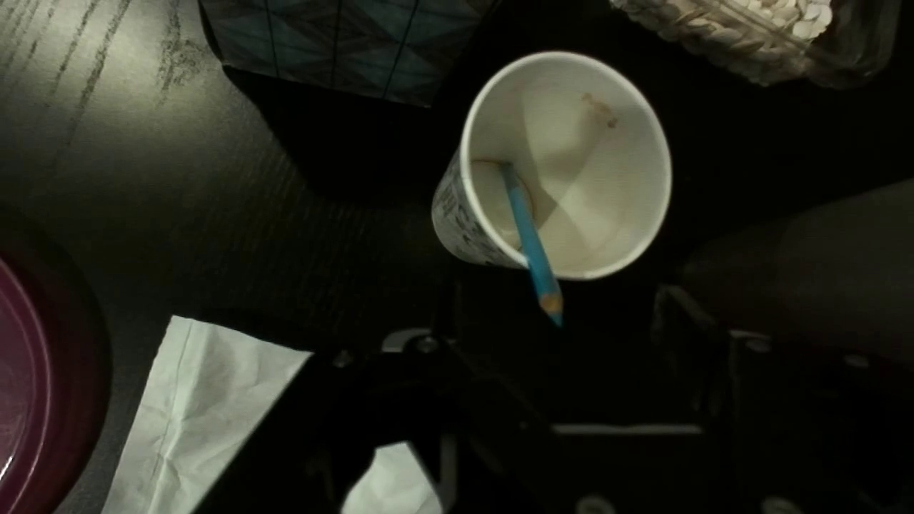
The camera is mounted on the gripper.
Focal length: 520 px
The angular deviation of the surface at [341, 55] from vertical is 2 deg.
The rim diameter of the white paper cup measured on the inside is 8.1 centimeters.
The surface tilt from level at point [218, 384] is 27 deg.
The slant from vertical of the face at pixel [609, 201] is 5 deg.
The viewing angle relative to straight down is 17 deg.
